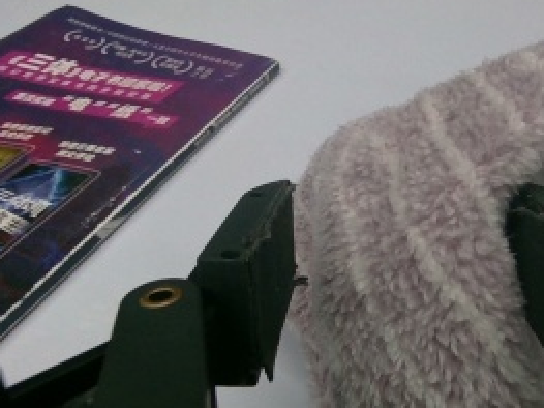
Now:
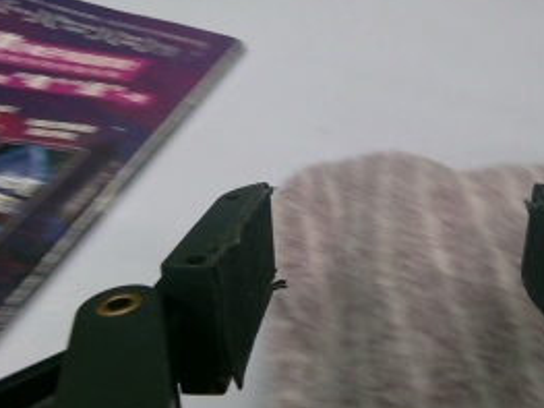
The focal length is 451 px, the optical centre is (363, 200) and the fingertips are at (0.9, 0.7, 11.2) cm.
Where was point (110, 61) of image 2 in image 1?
[147, 83]
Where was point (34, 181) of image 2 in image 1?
[44, 202]
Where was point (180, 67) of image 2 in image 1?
[210, 88]
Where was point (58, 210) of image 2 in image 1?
[59, 233]
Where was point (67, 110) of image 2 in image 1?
[96, 132]
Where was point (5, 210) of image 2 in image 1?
[12, 231]
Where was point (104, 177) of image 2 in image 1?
[110, 200]
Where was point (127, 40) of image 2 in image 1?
[167, 63]
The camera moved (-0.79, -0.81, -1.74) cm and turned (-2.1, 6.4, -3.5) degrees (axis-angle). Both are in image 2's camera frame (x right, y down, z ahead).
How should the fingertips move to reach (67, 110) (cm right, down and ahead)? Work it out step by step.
Same point in image 1: (96, 132)
Lens distortion: small
Without the rotation = (96, 132) rotated by (2.1, -6.4, 3.5) degrees = (26, 90)
Disparity in x = 26 - 67 = -41 px
Pixels from centre = 26 - 363 = -337 px
Depth = (focal length * move right - pixels from centre * move ahead) / disparity = (451 * (-0.79) - (-337) * (-1.74)) / (-41) = (-356.29 - 586.38) / (-41) = -942.67 / (-41) = 23.0 cm
Right of the camera = (x - centre x) * depth / focal length = (67 - 363) * 23.0 / 451 = -15.1 cm
Down from the camera = (y - centre y) * depth / focal length = (110 - 200) * 23.0 / 451 = -4.6 cm
Offset = (right, down, depth) - fingertips = (-15.1, -4.6, 23.0) - (0.9, 0.7, 11.2) = (-16.0, -5.3, 11.8) cm
Between the fingers? no
